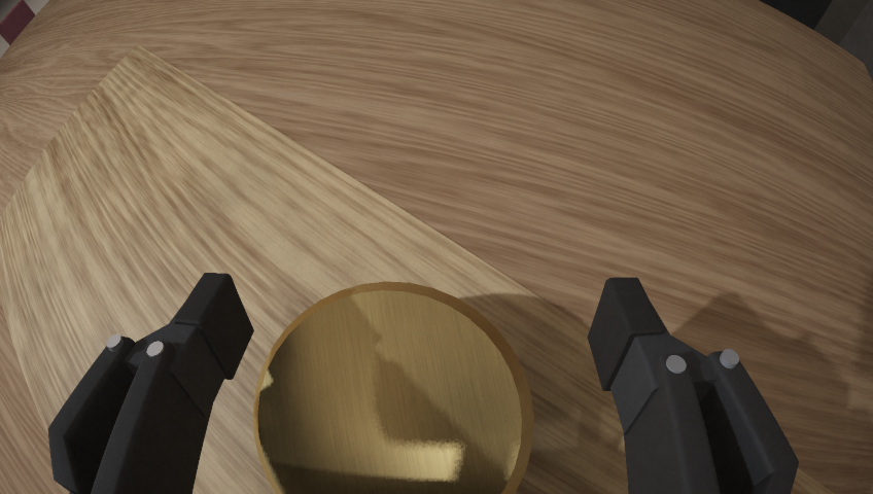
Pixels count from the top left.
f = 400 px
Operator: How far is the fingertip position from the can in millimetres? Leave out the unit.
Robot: 26
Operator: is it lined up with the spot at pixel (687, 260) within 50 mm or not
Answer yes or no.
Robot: no
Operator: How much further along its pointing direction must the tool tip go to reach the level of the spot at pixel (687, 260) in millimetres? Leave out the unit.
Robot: 47
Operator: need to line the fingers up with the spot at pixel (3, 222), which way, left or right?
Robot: left
